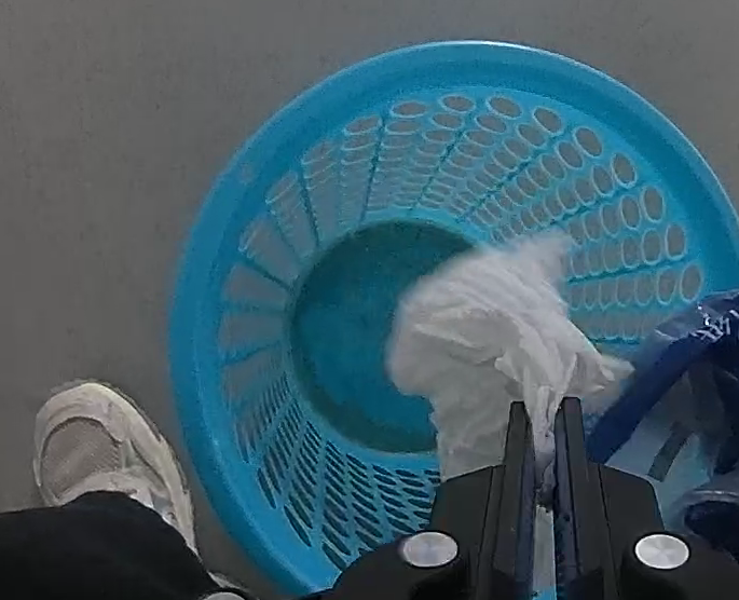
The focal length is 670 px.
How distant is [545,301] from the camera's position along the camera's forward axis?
16.0 centimetres

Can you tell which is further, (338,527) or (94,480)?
(94,480)

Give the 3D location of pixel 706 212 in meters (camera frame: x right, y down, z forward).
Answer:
(0.155, -0.041, 0.278)

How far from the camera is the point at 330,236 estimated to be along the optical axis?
47.9cm

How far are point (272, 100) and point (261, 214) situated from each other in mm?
244

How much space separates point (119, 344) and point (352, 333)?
0.595ft

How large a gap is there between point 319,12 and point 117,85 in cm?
17.4

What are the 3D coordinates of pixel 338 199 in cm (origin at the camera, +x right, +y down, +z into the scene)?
(-2.0, -6.0, 39.6)

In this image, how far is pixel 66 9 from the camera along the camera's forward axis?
0.48 metres

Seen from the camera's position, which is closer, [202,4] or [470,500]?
[470,500]

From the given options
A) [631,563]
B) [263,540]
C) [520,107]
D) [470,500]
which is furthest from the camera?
[520,107]

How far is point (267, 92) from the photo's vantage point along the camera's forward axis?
0.50 meters

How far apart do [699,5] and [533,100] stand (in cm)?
39.8

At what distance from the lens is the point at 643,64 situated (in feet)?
1.74

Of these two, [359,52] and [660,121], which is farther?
[359,52]

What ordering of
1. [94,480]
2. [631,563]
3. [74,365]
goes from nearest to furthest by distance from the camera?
[631,563]
[94,480]
[74,365]

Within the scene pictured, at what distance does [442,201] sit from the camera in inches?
17.89

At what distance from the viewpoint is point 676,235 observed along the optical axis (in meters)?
0.30

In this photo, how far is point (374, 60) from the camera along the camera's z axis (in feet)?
0.85

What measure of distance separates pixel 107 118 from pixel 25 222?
0.340 feet

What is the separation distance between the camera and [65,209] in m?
0.48

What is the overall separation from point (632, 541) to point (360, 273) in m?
0.43

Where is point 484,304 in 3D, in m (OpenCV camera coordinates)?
(0.028, 0.001, 0.158)
